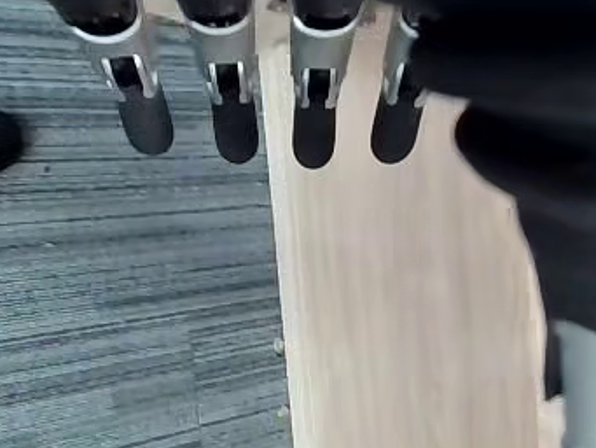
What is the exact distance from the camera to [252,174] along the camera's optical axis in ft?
2.15

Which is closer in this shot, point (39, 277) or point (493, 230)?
point (39, 277)

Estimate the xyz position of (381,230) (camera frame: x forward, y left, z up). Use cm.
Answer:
(65.0, -10.3, -0.8)

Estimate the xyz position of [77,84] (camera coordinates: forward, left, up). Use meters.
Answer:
(0.576, 0.235, 0.147)

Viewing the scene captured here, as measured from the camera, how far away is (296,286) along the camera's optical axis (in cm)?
61.3

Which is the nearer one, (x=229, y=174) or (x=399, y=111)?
(x=399, y=111)

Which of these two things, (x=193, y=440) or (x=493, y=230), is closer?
(x=193, y=440)

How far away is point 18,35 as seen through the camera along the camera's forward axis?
0.55m

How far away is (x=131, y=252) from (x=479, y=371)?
475mm

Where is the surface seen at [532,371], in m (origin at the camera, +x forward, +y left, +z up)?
(0.741, -0.333, -0.210)

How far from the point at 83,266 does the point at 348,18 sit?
50.9 centimetres

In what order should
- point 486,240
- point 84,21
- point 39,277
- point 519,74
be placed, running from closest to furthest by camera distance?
point 519,74 → point 84,21 → point 39,277 → point 486,240

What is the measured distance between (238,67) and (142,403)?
0.53m

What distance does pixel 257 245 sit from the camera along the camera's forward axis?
65.5cm

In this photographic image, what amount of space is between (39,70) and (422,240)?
47.6 cm

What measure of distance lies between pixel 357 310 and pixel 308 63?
517mm

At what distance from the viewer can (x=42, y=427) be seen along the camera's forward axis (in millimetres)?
543

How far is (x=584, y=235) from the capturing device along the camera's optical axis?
42 mm

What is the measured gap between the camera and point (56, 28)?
22.45 inches

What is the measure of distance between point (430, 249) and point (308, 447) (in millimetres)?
289

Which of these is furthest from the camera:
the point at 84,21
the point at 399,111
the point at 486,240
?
the point at 486,240

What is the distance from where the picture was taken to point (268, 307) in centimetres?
65.8

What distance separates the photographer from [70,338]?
1.834 ft
